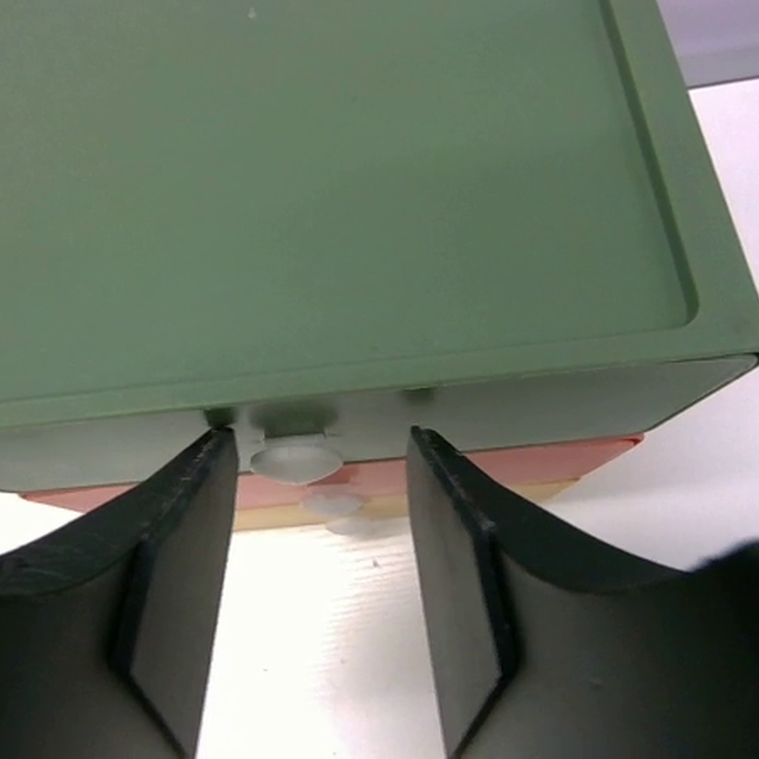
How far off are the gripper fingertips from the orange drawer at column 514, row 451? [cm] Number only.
7.0

